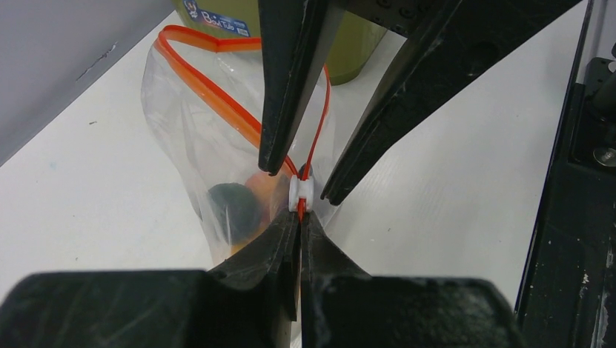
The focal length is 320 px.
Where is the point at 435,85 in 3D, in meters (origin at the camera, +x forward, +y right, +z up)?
(0.092, 0.037, 0.025)

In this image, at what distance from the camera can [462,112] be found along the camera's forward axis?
1.490ft

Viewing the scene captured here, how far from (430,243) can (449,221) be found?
0.038 meters

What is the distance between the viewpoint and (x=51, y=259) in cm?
40.1

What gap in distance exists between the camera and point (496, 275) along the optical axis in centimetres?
34.0

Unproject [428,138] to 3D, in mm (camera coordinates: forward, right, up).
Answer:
(437, 165, 49)

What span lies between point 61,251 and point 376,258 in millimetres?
393

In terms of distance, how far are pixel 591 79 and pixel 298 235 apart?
0.544 m

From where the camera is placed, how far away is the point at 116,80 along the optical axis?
1.836 feet

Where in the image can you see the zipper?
(216, 89)

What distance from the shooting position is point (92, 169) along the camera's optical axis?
466 mm

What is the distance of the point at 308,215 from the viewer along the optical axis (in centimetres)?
13.3

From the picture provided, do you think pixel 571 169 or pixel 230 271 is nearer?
pixel 230 271

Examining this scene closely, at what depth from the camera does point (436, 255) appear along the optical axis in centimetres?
35.7

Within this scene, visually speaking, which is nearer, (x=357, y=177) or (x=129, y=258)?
(x=357, y=177)

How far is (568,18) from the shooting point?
52.9 centimetres

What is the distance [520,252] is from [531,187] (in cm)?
8.8

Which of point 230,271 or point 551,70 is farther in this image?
point 551,70
